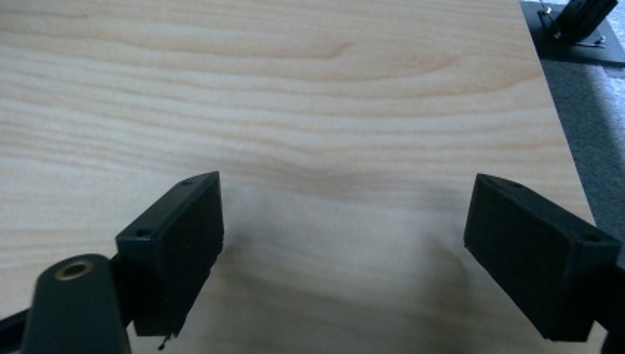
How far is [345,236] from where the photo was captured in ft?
0.36

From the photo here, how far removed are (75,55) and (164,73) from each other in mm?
44

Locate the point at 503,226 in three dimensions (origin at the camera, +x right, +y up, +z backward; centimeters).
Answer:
(4.7, -1.2, -7.9)

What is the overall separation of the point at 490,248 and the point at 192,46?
0.15 meters

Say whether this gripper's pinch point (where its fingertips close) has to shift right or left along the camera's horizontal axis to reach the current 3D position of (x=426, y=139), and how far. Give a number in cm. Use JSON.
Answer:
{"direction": "right", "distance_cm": 3.8}

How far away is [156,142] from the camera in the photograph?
0.12m

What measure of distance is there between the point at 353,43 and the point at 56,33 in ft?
0.47

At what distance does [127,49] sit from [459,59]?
0.518 ft

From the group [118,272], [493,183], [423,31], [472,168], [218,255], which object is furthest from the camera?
[423,31]

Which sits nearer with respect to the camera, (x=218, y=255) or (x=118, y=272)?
(x=118, y=272)

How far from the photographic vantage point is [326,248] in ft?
0.35

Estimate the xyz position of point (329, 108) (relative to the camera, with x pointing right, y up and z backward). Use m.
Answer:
(0.007, 0.029, -0.136)

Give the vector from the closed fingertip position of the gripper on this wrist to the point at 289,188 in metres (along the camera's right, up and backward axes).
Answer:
(-0.017, 0.002, -0.005)

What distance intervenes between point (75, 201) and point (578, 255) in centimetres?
14.4

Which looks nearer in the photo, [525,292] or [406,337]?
[525,292]

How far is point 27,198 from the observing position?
11.2 centimetres

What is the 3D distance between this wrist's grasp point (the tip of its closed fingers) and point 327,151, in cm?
2.1

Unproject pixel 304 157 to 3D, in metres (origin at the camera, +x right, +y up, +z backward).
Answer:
(-0.003, 0.008, -0.124)

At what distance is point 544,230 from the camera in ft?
0.22

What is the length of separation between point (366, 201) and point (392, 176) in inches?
0.60

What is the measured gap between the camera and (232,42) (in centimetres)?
15.4

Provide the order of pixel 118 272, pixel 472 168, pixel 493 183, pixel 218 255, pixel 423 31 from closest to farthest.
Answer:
pixel 118 272 → pixel 493 183 → pixel 218 255 → pixel 472 168 → pixel 423 31

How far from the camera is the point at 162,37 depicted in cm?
15.4

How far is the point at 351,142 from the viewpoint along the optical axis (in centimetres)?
12.8

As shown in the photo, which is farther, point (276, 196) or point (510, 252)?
point (276, 196)

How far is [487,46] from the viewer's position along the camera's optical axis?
0.16m

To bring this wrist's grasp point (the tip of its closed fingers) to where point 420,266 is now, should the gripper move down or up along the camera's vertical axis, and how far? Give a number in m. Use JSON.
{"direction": "down", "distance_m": 0.023}
